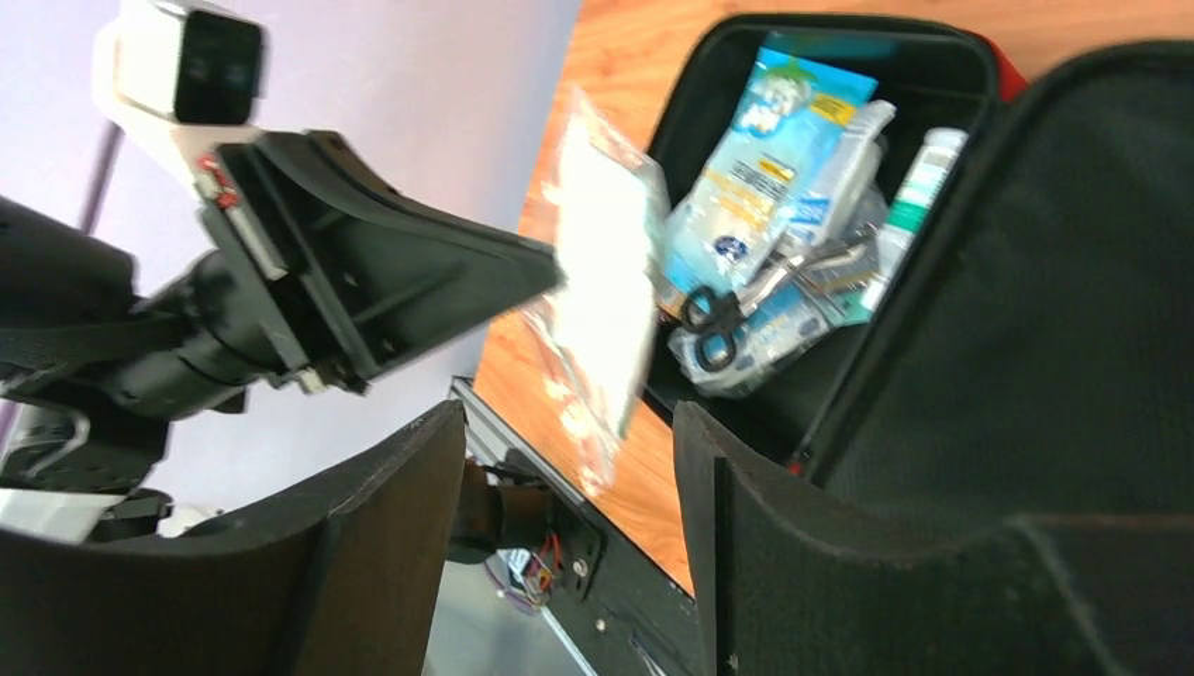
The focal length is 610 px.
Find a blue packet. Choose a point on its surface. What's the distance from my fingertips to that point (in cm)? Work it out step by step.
Where the fingertips would meet: at (567, 414), depth: about 14.9 cm
Blue packet: at (801, 97), depth: about 39.2 cm
Forward = object depth - fingertip depth = 39.2 - 14.9 = 24.3 cm
Right of the fingertips: about 14.3 cm
Down from the fingertips: about -17.4 cm
Distance = sqrt(forward^2 + right^2 + down^2) = sqrt(24.3^2 + 14.3^2 + (-17.4)^2) = 33.1 cm
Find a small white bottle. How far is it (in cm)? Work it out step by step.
Position in the image: (897, 224)
Edges: (860, 301), (951, 128)
Span in pixels = sqrt((951 - 860)^2 + (301 - 128)^2) = 195 px
Real span: about 10.5 cm
Distance = focal length * real span / span in pixels = 610 * 10.5 / 195 = 32.8 cm
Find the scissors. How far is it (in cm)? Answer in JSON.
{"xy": [714, 313], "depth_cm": 41.5}
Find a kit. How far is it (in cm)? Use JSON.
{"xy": [1013, 373], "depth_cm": 24.6}
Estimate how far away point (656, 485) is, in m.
0.508
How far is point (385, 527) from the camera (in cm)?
9.2
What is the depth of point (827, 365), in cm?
38.6
